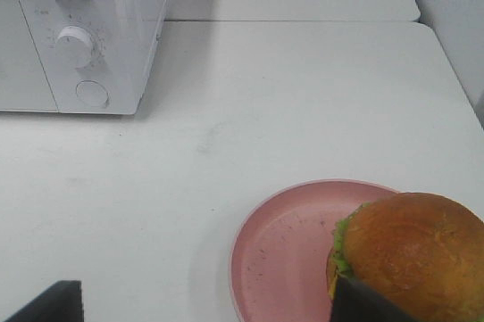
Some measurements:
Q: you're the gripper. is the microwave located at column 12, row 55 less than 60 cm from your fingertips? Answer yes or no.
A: Yes.
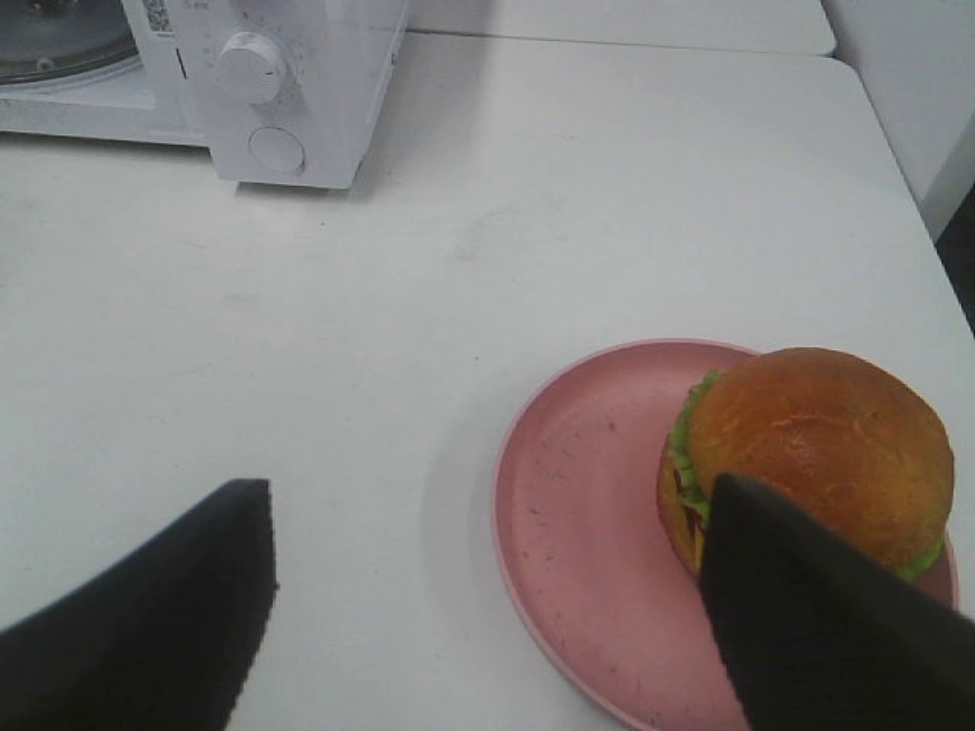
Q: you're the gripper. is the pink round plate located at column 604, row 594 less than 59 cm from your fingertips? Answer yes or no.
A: Yes.
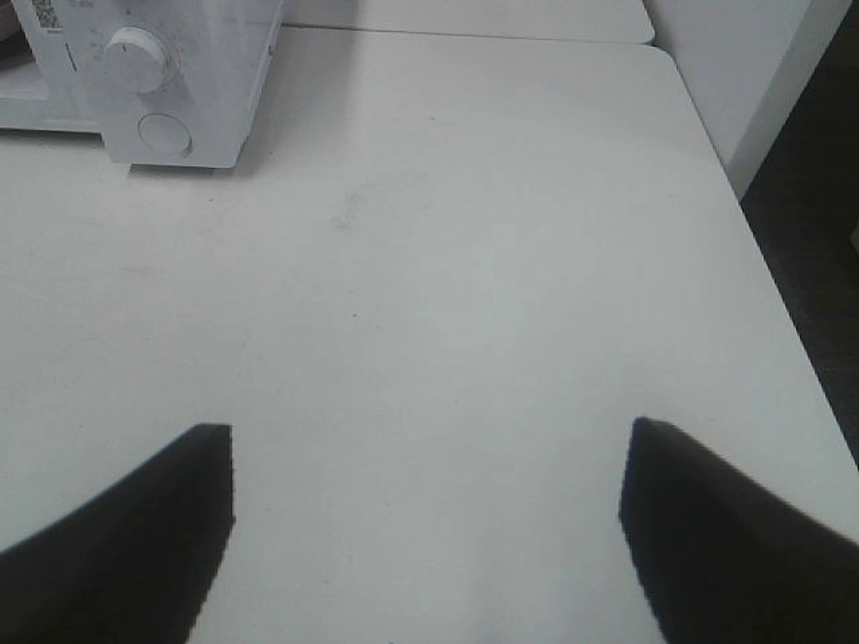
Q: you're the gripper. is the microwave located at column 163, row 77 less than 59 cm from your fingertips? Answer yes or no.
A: Yes.
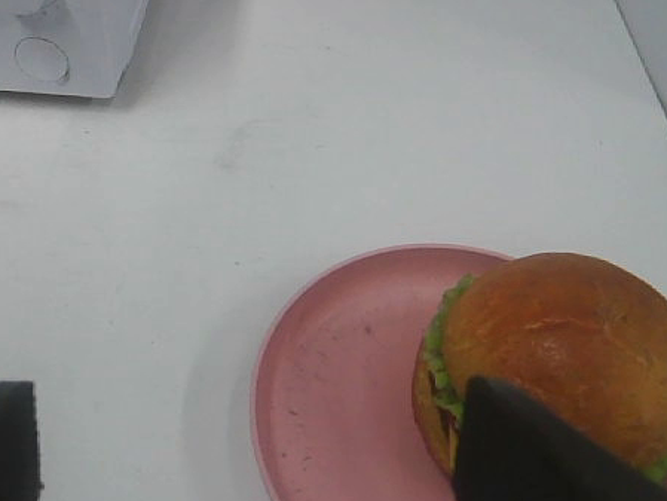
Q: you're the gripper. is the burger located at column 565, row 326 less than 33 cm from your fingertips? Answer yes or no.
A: Yes.
